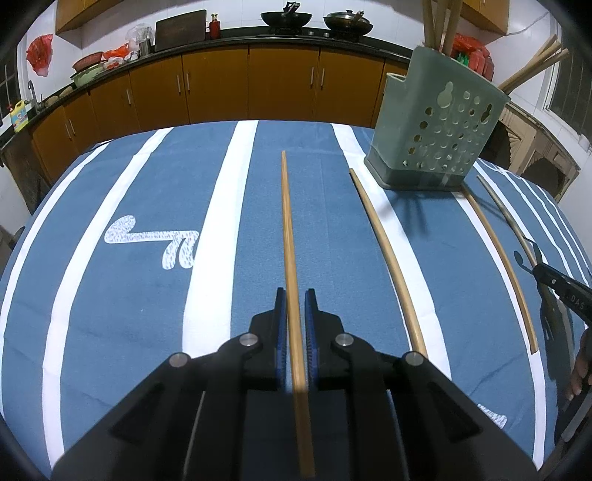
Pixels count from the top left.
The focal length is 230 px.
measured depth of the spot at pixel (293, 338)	11.5 centimetres
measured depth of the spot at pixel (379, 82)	103.6 centimetres
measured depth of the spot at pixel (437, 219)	19.0 centimetres
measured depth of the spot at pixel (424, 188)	21.8 centimetres
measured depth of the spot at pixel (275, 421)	8.7 centimetres
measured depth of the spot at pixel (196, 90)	101.7 centimetres
